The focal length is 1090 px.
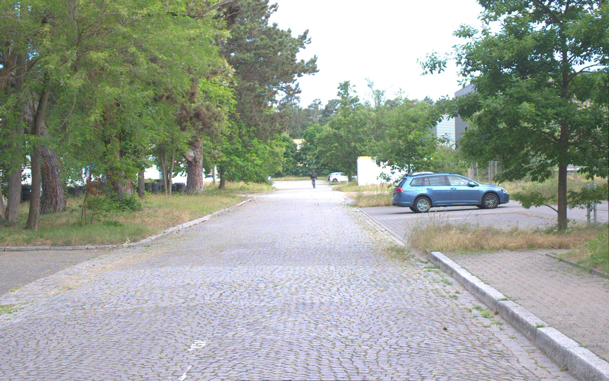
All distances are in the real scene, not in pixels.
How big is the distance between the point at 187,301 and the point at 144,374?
4.95m

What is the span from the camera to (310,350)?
370 inches

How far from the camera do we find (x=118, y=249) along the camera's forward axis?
79.3ft

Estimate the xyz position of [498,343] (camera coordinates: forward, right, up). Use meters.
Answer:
(10.20, 1.84, -1.46)

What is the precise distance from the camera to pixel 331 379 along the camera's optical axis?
8.12 meters

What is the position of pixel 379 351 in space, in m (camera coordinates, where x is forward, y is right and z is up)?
(9.57, 0.68, -1.44)

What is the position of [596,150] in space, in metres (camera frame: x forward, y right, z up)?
(20.04, 5.43, 0.67)

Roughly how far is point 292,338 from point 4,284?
751 centimetres

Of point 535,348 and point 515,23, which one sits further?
point 515,23

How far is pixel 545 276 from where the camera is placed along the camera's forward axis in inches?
578

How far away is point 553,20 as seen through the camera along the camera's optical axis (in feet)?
74.2

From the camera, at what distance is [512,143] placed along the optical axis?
66.6 feet

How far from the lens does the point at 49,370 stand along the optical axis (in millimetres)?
8750

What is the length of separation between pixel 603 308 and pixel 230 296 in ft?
15.2

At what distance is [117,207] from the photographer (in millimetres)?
29131

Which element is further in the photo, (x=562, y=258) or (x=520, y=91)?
(x=520, y=91)

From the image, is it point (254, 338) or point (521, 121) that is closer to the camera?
point (254, 338)

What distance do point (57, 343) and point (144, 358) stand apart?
4.80 feet

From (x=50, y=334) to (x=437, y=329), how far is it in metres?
3.89

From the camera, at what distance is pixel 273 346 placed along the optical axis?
380 inches

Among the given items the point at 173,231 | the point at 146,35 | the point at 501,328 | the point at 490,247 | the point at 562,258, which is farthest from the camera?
the point at 173,231

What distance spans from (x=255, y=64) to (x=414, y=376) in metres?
48.7

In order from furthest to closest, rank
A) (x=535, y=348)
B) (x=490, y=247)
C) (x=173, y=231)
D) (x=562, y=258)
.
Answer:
(x=173, y=231) > (x=490, y=247) > (x=562, y=258) > (x=535, y=348)
